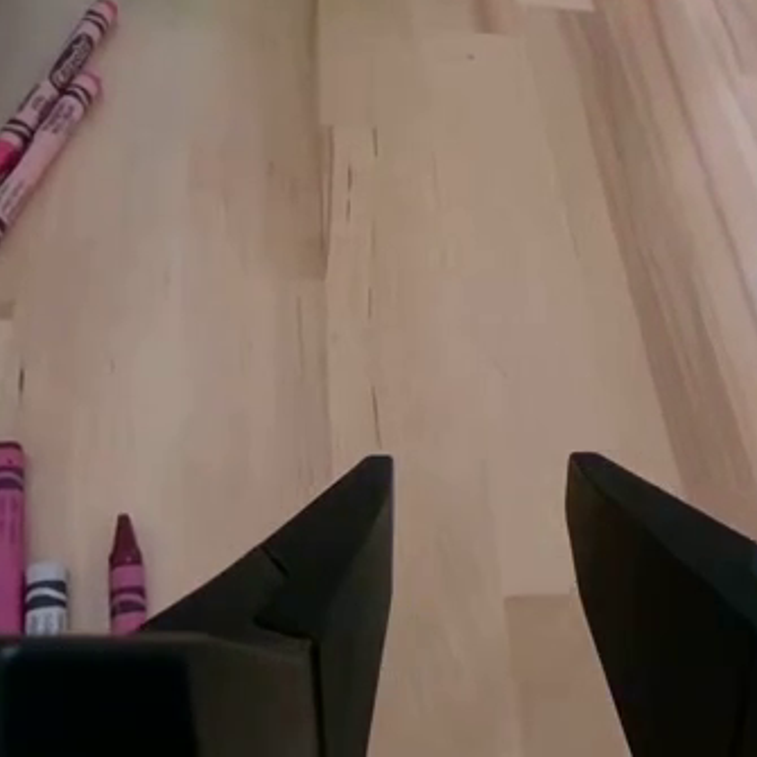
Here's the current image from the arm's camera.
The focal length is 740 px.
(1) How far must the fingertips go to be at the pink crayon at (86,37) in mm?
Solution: 244 mm
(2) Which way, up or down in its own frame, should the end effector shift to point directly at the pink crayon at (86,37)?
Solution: up
